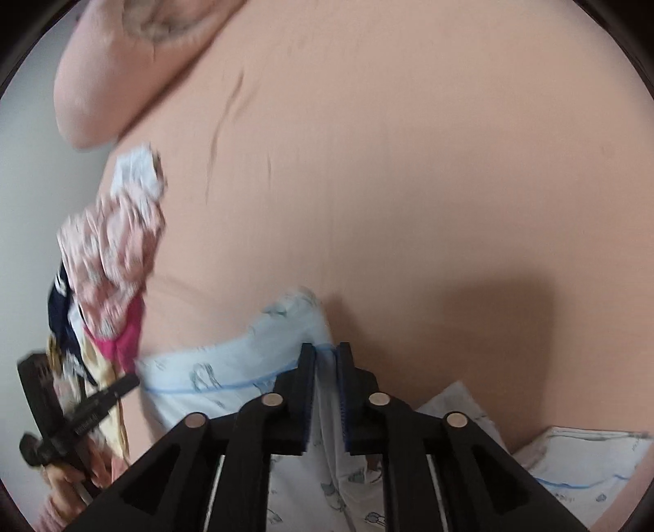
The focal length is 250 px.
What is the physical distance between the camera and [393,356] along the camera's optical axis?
11.2 centimetres

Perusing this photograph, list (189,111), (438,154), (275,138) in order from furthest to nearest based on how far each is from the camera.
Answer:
(189,111)
(275,138)
(438,154)

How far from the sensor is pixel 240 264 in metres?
0.16

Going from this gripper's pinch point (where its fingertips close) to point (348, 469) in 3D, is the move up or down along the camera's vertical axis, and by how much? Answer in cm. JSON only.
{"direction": "down", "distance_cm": 6.5}

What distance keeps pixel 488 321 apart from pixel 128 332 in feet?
0.94

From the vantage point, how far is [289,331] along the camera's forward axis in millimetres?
128

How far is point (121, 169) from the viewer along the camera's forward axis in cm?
21.6

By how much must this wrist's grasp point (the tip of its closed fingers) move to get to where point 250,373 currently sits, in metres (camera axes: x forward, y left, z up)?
(0.010, 0.045, -0.019)

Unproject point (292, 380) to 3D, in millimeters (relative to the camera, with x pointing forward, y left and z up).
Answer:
(92, 12, -38)

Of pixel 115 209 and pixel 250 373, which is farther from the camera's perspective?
pixel 115 209

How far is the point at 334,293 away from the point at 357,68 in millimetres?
159

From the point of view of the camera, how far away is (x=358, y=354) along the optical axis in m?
0.12

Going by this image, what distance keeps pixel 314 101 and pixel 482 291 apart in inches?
6.21

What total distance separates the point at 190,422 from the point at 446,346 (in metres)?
0.10

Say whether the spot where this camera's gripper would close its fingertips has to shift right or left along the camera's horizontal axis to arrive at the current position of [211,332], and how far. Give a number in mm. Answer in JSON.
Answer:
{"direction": "left", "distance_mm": 82}

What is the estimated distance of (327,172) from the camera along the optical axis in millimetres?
134

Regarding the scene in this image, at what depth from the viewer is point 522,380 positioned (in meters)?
0.08

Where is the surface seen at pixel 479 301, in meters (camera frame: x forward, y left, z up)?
(0.096, -0.068, -0.009)

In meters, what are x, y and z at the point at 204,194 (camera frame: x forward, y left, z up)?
(0.183, 0.099, 0.072)

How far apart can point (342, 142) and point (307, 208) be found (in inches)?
1.79

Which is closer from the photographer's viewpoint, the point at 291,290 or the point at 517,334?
the point at 517,334

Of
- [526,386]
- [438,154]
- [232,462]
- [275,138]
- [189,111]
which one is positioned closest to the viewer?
[232,462]

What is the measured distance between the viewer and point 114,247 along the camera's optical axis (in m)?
0.18

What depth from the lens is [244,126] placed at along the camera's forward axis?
0.565 feet

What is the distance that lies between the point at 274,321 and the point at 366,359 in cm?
5.2

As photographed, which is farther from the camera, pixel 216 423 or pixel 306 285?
pixel 306 285

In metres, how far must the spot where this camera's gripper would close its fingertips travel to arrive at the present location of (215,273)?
0.10
